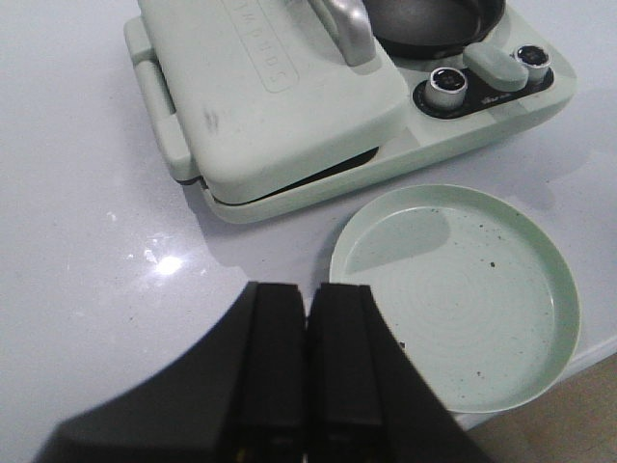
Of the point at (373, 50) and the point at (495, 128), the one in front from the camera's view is the point at (373, 50).
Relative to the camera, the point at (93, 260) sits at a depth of 39.3 cm.
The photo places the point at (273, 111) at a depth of 34.3 cm.
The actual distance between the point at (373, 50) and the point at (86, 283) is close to 28.6 cm.
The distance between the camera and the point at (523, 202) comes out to 42.6 cm.
